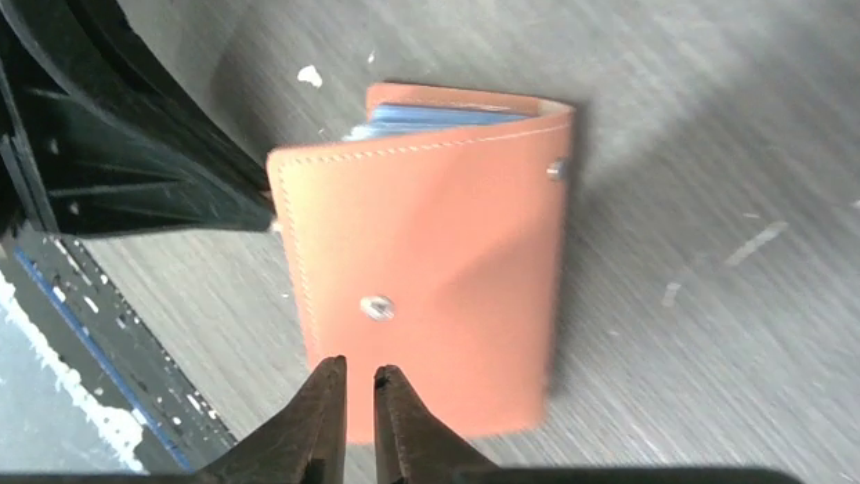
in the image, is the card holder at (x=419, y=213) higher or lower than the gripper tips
higher
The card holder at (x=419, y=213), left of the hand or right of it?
right
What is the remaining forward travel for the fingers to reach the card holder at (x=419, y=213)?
around 45 mm
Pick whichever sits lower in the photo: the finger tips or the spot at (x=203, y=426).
the spot at (x=203, y=426)
